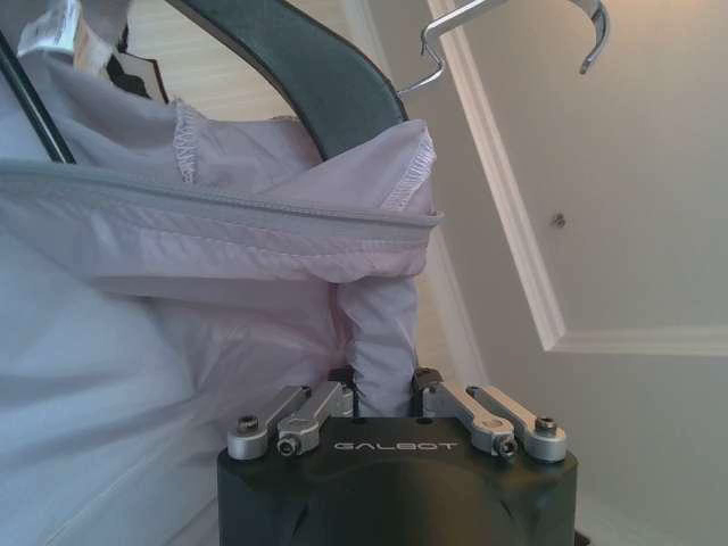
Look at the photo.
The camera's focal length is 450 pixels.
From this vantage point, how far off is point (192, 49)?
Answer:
That's 364 cm.
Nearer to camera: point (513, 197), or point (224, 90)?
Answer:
That would be point (513, 197).
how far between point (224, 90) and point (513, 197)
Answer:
I'd say 246 cm.
